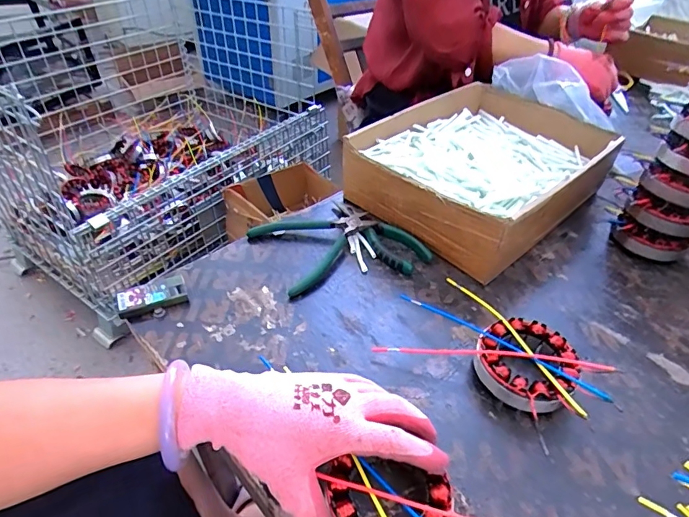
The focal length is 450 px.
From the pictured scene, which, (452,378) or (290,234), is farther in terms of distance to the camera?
(290,234)

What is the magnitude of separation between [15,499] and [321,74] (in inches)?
77.54

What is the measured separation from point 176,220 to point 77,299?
0.338m

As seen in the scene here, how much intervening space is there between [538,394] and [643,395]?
0.116 metres

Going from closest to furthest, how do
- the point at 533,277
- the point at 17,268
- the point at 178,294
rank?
the point at 178,294 → the point at 533,277 → the point at 17,268

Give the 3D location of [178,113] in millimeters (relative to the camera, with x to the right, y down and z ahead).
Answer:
(-591, -516, 1614)

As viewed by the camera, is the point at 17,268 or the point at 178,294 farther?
the point at 17,268

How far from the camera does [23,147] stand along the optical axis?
39.58 inches

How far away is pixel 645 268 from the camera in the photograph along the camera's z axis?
1.795ft

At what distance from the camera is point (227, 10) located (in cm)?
135.3

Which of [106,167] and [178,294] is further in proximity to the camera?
[106,167]

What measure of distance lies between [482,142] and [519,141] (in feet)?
0.266

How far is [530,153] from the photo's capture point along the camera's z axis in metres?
0.645

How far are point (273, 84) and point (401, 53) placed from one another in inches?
26.12

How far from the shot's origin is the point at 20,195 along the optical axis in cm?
109.7

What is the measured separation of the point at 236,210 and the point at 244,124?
1.954 feet

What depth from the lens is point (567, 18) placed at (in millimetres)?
879

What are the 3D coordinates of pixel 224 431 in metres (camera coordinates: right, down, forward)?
(-0.074, 0.107, 0.281)

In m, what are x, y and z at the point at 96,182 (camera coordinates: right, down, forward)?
(-0.734, -0.225, 1.348)

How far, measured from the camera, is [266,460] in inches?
11.15

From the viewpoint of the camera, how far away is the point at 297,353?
430 millimetres

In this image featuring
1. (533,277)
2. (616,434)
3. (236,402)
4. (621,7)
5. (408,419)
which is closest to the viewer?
(236,402)

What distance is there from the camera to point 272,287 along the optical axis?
490 millimetres
